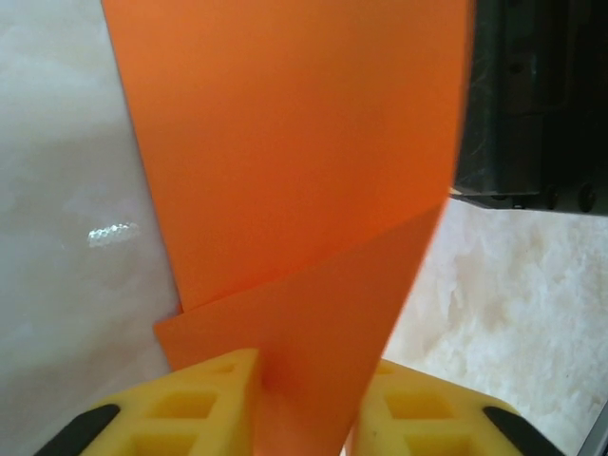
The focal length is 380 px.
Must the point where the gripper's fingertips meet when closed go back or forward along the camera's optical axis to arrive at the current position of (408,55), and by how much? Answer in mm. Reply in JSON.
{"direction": "back", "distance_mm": 17}

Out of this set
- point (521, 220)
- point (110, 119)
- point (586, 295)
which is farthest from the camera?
point (586, 295)

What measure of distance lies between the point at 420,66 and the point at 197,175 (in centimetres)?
6.0

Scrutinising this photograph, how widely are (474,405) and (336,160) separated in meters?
0.056

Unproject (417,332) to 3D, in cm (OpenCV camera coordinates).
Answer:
(5.5, 4.6, 17.1)

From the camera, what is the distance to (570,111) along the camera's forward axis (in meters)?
0.083

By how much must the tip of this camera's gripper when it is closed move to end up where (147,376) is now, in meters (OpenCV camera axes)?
(-0.042, 0.006, 0.008)

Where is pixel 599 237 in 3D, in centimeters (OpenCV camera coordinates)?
(26.3, 0.6, 32.2)

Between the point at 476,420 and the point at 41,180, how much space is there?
0.104m

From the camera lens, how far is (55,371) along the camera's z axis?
0.089m

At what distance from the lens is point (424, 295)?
0.174 metres

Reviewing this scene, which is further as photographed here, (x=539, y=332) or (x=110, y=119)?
(x=539, y=332)

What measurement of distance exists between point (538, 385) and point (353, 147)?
0.821 feet

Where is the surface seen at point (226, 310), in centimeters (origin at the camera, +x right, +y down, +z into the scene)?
(-1.8, 2.0, 9.3)

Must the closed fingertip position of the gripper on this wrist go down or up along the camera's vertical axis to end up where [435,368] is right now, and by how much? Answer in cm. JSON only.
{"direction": "down", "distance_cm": 3.1}

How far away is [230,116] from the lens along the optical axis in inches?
3.74

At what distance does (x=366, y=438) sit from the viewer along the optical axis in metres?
0.065

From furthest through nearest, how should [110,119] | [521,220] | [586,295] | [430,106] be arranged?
[586,295], [521,220], [110,119], [430,106]

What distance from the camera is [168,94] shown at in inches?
3.87

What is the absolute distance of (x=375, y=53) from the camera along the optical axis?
3.08 inches

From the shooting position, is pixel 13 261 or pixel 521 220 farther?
pixel 521 220

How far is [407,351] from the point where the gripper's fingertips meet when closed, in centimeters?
8.9

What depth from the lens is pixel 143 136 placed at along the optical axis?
0.100 meters

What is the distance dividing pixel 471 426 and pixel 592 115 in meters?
0.068

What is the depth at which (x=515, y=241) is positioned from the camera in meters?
0.228
